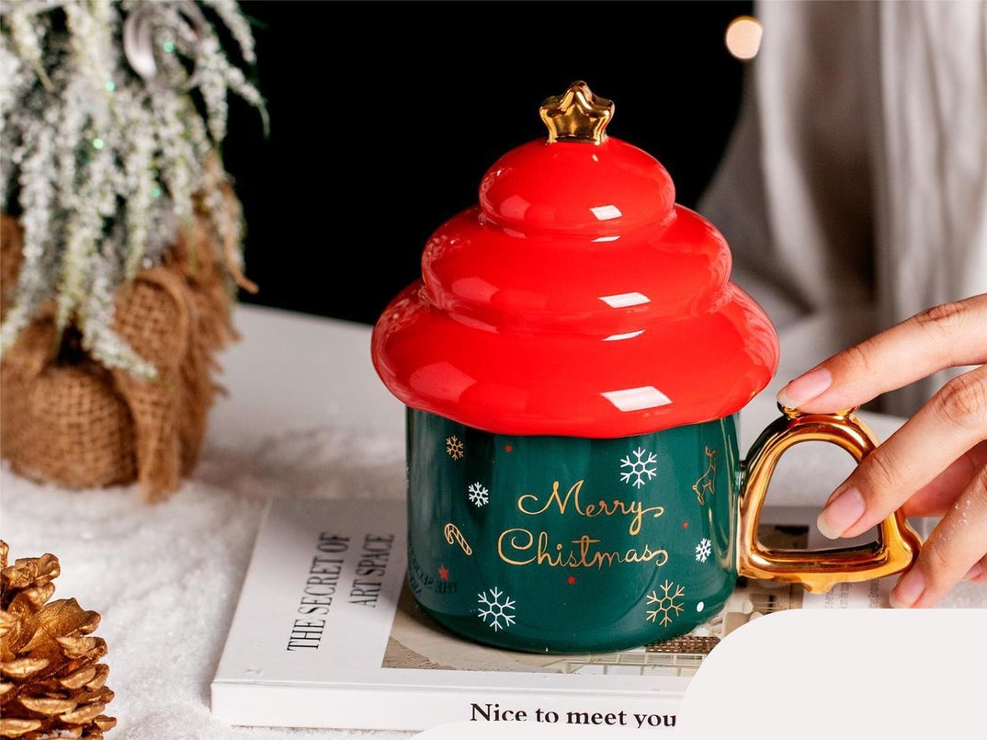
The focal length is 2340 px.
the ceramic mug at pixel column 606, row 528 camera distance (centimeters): 59
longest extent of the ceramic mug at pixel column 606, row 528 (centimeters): 13
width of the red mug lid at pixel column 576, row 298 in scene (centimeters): 9
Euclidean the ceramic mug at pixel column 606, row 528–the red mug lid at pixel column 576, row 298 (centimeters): 6
